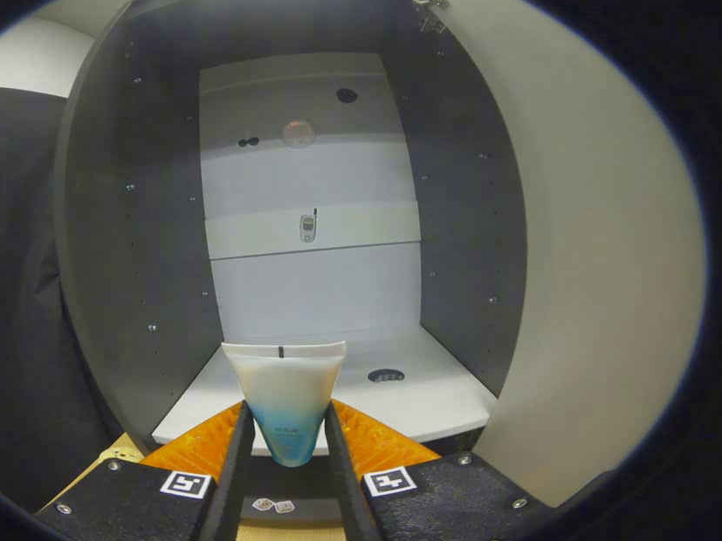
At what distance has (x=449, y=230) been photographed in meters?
0.346

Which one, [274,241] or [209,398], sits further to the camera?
[274,241]

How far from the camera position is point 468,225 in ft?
0.971

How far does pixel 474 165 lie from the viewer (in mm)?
255

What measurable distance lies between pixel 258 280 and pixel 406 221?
0.250 m

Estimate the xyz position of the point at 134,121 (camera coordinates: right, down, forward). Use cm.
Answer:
(-22.0, -18.8, 18.8)

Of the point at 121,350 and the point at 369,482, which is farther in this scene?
the point at 121,350

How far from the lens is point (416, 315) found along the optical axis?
0.466 metres

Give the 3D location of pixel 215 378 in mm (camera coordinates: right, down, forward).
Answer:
(-171, 152, 292)

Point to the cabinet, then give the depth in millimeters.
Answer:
(137, 217), 210 millimeters

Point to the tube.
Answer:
(288, 401)

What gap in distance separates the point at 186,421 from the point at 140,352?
91 millimetres

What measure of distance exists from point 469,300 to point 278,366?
0.847ft

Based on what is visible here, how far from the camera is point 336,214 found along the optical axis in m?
0.418

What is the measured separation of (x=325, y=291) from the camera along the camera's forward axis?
0.432 meters

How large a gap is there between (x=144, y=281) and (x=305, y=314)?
258 millimetres

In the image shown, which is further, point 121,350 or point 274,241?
point 274,241

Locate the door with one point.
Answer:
[582,244]

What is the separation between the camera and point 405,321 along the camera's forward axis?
1.521ft

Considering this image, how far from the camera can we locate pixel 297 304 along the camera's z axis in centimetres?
42.8
